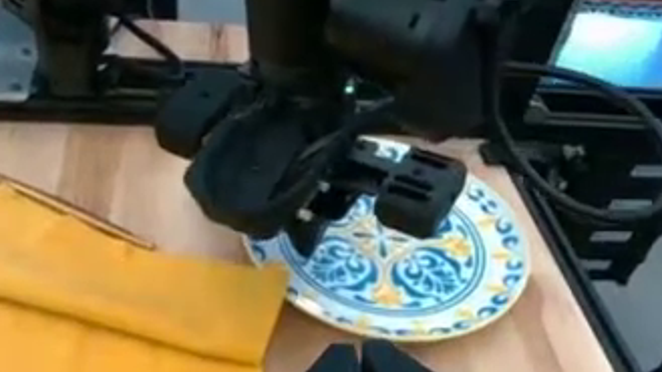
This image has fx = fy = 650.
Which is at less depth: the surface at (63, 304) or the surface at (113, 59)?
Looking at the surface at (63, 304) and the surface at (113, 59), the camera sits closer to the surface at (63, 304).
Which one's further back, the surface at (341, 57) or the plate @ (469, 286)?
Comparing the surface at (341, 57) with the plate @ (469, 286), the object at greater depth is the plate @ (469, 286).
Is the surface at (222, 129) farther from the camera than the surface at (204, 242)?
No
Looking at this photo, what's the depth of the surface at (341, 336)?
The surface at (341, 336) lies at roughly 0.402 meters from the camera.
distance camera the surface at (528, 264)
The z-distance from the camera to the surface at (528, 264) is 0.474 meters.
How far would I have to move to get from the surface at (113, 59) to the plate @ (469, 286) in a straight line?
From the surface at (113, 59) to the plate @ (469, 286) it is 0.340 meters.
